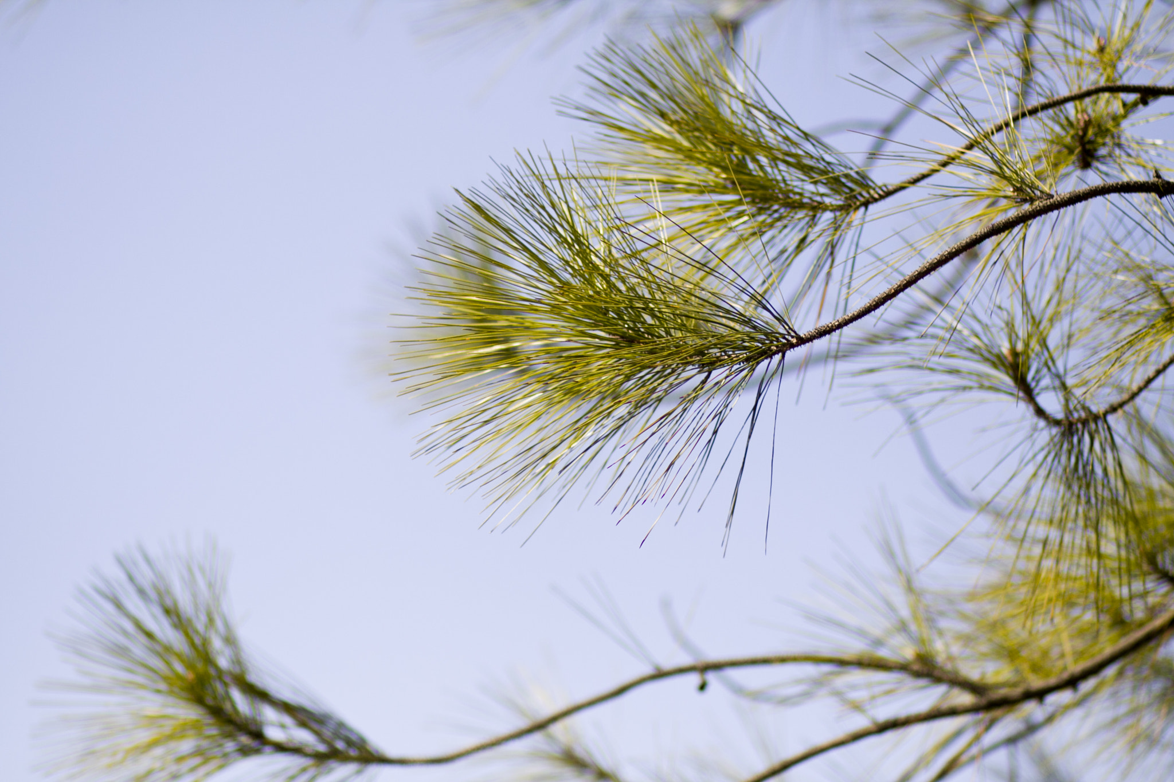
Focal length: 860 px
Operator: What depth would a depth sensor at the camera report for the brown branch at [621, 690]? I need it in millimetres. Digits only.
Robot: 530
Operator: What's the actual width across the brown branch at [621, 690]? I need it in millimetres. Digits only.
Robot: 7
